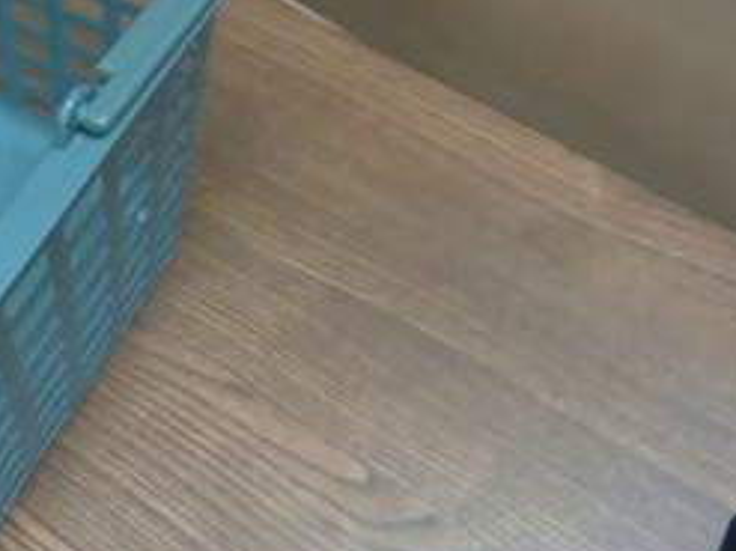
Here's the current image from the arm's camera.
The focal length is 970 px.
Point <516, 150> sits 64.7 cm from the camera.
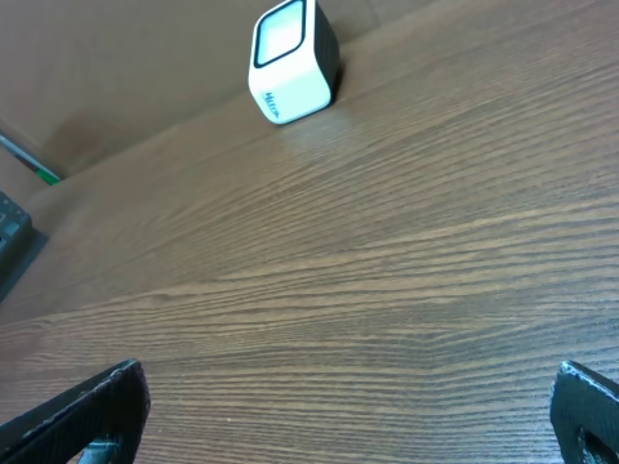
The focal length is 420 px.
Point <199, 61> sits 67.0 cm from the camera.
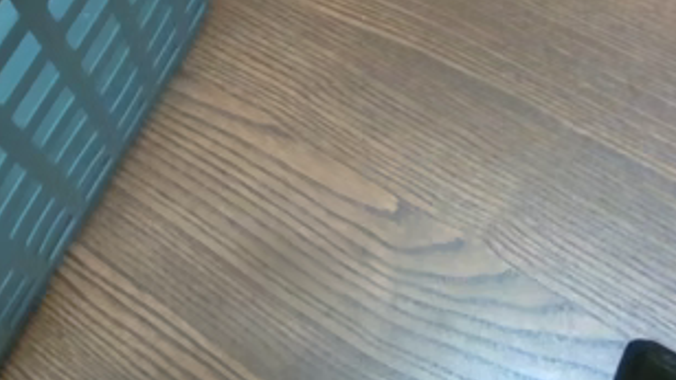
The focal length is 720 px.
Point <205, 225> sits 40.9 cm from the camera.
